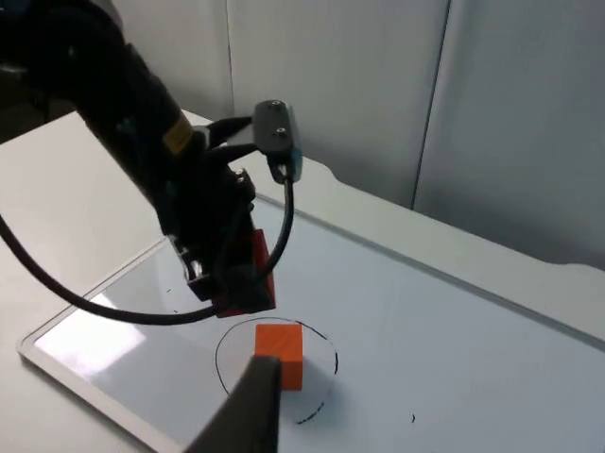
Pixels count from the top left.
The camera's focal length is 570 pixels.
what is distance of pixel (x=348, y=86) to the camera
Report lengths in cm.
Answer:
Around 88.9 centimeters.
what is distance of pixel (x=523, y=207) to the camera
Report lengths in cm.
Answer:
Around 82.0 centimeters.
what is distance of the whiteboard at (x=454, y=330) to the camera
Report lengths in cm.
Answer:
Around 67.0 centimeters.
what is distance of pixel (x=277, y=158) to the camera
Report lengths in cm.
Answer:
Around 38.8 centimeters.
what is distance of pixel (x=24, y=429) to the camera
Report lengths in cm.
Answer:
Around 57.1 centimeters.
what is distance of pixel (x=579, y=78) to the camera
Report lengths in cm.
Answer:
Around 67.9 centimeters.
